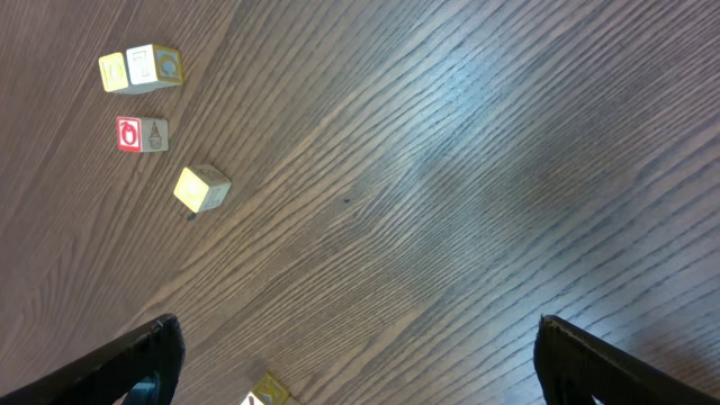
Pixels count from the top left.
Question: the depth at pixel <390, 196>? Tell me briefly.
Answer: Roughly 0.282 m.

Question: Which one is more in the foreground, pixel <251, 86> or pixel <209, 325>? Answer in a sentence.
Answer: The nearer one is pixel <251, 86>.

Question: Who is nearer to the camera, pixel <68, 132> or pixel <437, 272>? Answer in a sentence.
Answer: It looks like pixel <437, 272> is nearer.

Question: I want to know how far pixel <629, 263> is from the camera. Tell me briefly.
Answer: About 0.234 m.

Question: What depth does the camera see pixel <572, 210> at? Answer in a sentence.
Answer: Its depth is about 0.240 m.

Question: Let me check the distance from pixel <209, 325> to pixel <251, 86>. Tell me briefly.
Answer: Roughly 0.244 m in a straight line.

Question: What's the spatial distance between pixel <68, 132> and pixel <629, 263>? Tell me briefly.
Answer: Close to 0.536 m.

